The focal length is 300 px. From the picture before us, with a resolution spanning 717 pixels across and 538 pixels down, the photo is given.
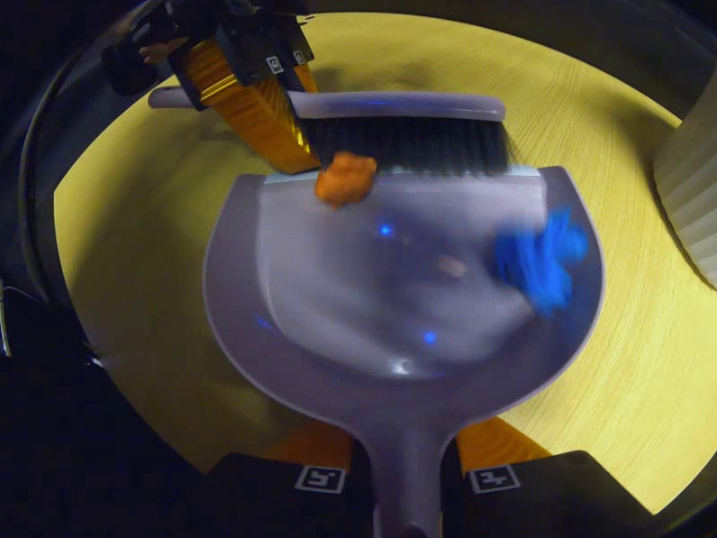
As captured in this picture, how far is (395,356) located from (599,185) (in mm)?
209

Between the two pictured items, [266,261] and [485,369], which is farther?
[266,261]

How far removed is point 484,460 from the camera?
0.068 meters

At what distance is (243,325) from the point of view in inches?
5.59

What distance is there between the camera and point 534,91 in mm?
200

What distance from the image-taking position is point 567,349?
89 mm

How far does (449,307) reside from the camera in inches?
5.68

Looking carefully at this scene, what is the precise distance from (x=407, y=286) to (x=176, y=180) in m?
0.257

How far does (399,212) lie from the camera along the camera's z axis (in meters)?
0.162

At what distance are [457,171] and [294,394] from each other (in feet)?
0.527

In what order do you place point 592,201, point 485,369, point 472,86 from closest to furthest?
point 485,369
point 592,201
point 472,86

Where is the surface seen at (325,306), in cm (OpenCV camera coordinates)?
(-1.9, 2.4, 15.8)

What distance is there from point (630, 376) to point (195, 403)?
29.6 centimetres

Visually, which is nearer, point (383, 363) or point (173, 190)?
point (383, 363)

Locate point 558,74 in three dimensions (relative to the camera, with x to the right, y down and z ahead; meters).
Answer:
(0.228, -0.277, 0.207)

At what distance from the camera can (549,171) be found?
0.437ft

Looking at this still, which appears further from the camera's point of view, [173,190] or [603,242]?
[173,190]

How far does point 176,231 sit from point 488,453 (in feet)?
0.890

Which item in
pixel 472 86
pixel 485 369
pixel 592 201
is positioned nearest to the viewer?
pixel 485 369

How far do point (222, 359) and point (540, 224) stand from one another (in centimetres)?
21.9

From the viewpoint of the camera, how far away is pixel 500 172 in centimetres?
14.8

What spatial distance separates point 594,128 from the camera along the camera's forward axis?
0.174 m

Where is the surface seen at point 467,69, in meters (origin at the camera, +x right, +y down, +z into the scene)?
(0.106, -0.248, 0.224)
